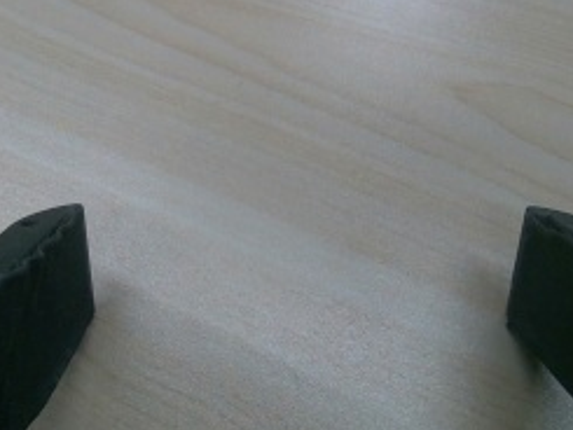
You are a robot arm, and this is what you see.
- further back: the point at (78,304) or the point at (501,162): point at (501,162)
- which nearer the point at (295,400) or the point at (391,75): point at (295,400)
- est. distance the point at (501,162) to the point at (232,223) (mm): 65
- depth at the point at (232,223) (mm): 112
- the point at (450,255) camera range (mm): 112
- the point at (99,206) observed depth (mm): 111
